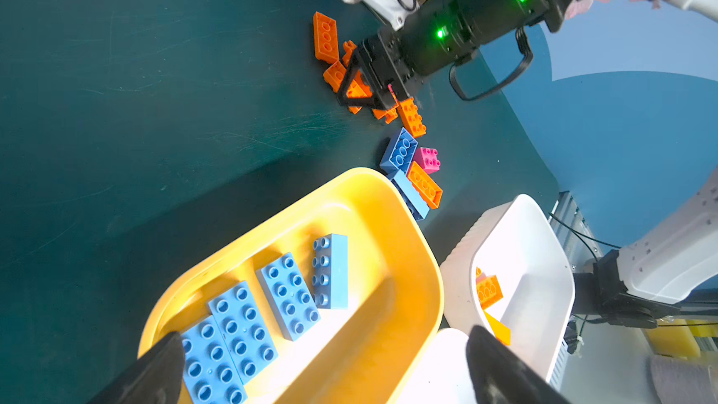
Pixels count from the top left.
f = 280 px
the orange brick @ (414, 172) side-to-side offset from the fingertips	right 5.1 inches
the blue brick @ (281, 280) offset from fingertips along pointing direction	5.0 inches
sideways move to the light-blue plastic brick @ (212, 380)	left 3.1 inches
left/right shift for the yellow container @ (353, 358)	right 1.2 inches
remaining end effector advance to the yellow container @ (353, 358)	4.4 inches
the blue brick @ (281, 280) lateral side vs the fingertips	left
Wrist image vertical direction from the gripper axis for the yellow container @ (353, 358)	down
